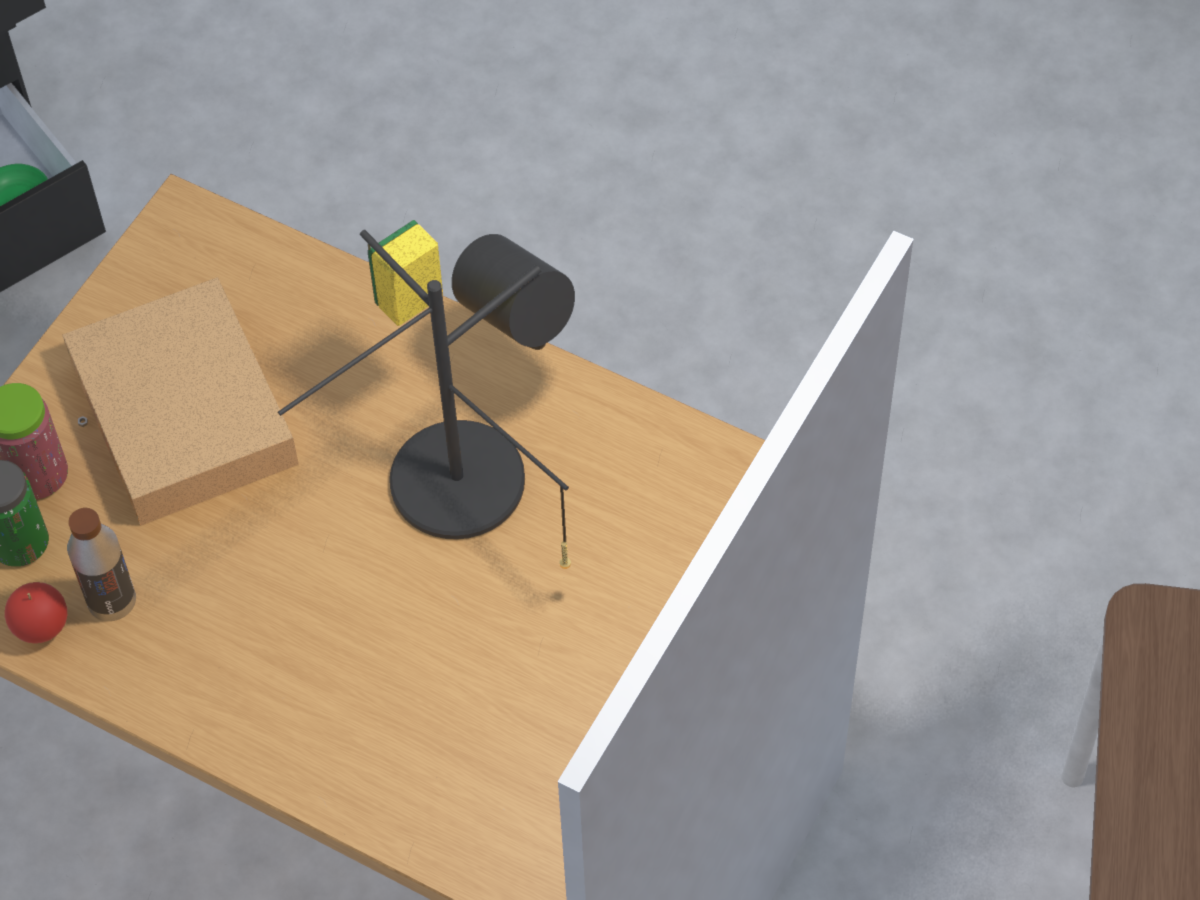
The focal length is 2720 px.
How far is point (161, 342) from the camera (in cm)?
288.9
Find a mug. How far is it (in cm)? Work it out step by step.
Pixel: (525, 306)
Edges: (461, 255), (565, 324)
Size in the image = sqrt((565 - 461)**2 + (324 - 255)**2) = 125 px
Actual size ~ 12.6 cm
Distance = focal length * actual size / size in the image = 2720 * 12.6 / 125 = 274.2 cm
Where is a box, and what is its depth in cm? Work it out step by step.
Pixel: (180, 400)
Edges: (101, 433), (259, 366)
Size in the image = sqrt((259 - 101)**2 + (433 - 366)**2) = 172 px
Actual size ~ 17.9 cm
Distance = focal length * actual size / size in the image = 2720 * 17.9 / 172 = 283.1 cm
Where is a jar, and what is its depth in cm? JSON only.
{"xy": [31, 439], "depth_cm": 275.7}
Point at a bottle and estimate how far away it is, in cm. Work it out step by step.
Pixel: (99, 566)
Edges: (75, 572), (122, 555)
Size in the image = sqrt((122 - 75)**2 + (572 - 555)**2) = 50 px
Actual size ~ 4.9 cm
Distance = focal length * actual size / size in the image = 2720 * 4.9 / 50 = 266.6 cm
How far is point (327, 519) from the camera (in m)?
2.83
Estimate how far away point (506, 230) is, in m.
3.90
